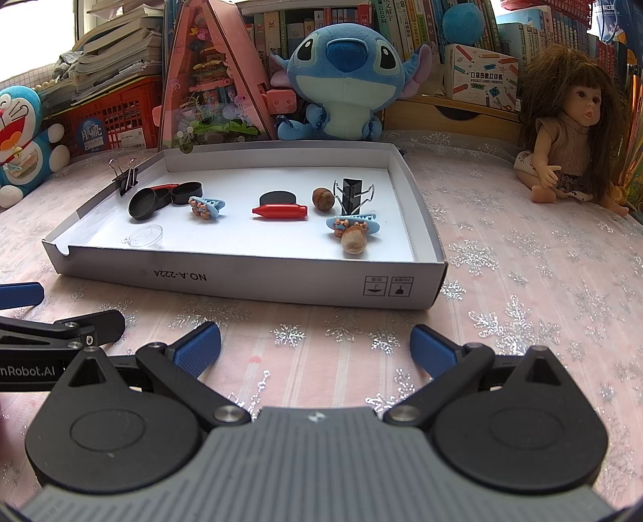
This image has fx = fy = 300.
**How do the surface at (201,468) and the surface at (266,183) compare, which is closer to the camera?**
The surface at (201,468).

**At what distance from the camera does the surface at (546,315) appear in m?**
0.157 m.

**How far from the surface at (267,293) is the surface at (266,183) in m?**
0.174 m.

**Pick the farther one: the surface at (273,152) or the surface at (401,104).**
The surface at (401,104).

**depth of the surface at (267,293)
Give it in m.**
0.168 m.

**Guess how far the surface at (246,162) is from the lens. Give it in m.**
0.350 m.

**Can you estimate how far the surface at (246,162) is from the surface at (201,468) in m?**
0.353 m.

